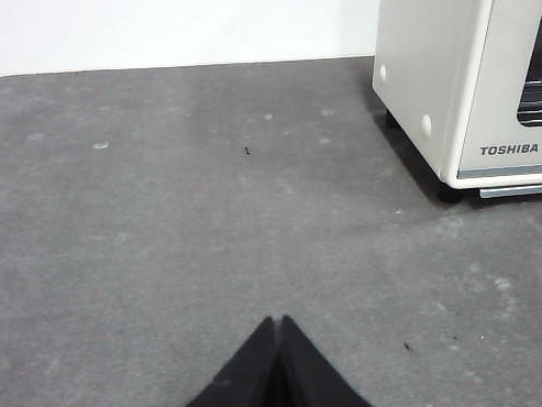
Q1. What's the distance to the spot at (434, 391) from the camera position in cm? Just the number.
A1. 24.7

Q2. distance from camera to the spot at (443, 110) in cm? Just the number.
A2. 34.6

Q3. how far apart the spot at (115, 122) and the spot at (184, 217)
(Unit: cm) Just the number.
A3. 21.3

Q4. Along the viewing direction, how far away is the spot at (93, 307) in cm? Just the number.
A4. 30.5

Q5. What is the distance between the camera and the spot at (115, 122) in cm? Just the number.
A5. 54.7

